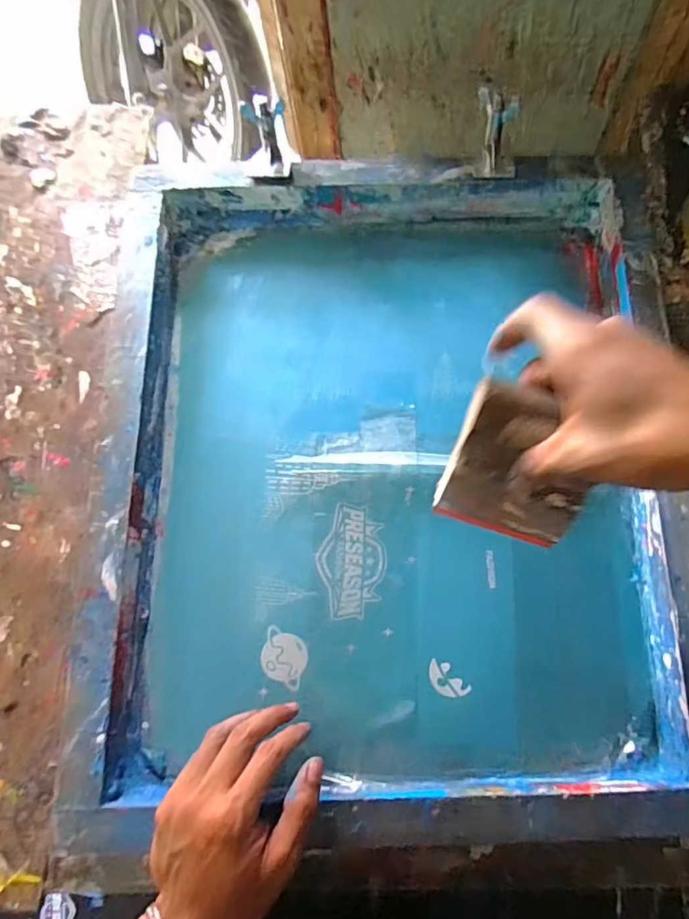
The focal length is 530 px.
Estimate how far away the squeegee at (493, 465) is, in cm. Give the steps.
Opposite edges: (543, 390), (498, 533)
Physical size: about 8.9 cm
Size in pixels = sqrt((543 - 498)^2 + (533 - 390)^2) = 150 px
Depth = focal length * physical size / size in pixels = 530 * 8.9 / 150 = 31.4 cm
